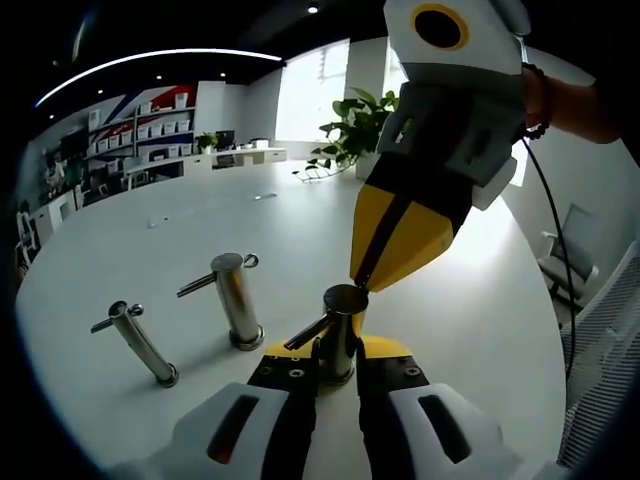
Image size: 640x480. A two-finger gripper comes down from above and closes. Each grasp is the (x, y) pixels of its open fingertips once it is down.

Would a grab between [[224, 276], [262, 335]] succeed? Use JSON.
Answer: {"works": true}

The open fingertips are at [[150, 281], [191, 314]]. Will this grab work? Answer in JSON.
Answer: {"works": false, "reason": "finger_hits_object"}

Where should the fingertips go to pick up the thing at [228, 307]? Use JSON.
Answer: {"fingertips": [[198, 294], [274, 324]]}

